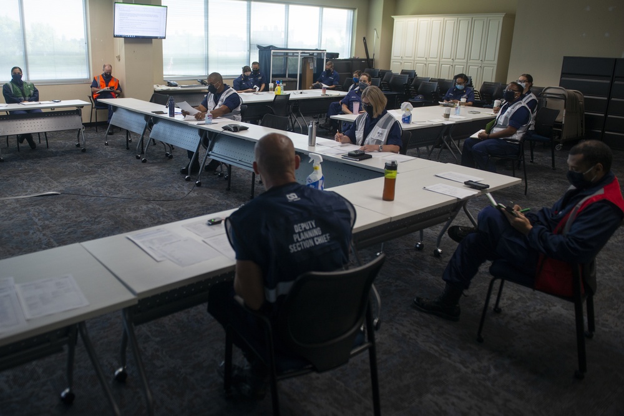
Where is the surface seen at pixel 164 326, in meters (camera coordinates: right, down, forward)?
(-0.81, 0.65, 2.77)

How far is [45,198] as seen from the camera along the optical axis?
4.94 metres

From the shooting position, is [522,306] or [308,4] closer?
[522,306]

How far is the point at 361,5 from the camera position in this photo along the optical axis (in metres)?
13.5

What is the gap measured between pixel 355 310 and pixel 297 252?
1.05 feet

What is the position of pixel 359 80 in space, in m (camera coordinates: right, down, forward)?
(0.86, -2.32, 9.17)

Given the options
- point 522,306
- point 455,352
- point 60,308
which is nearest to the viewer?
point 60,308

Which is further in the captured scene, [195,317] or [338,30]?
[338,30]

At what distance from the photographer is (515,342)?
2.71 meters

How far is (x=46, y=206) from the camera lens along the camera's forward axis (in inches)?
185

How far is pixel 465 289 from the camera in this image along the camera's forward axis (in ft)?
9.75

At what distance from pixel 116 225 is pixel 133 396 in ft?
7.83

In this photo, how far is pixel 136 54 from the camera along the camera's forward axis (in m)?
8.97

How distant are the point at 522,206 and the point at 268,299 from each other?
4128 mm

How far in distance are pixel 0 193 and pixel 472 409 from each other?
491 centimetres

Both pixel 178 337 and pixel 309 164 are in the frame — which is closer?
pixel 178 337

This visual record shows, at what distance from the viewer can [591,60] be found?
855 cm

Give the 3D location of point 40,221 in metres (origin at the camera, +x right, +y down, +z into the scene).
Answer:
(-2.34, 0.11, 4.32)

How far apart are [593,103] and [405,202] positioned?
293 inches

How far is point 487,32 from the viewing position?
11141 millimetres

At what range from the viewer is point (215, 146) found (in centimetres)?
527

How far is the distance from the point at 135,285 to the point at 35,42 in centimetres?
845

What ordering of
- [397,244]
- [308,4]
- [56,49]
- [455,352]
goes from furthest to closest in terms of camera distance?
[308,4] > [56,49] > [397,244] > [455,352]
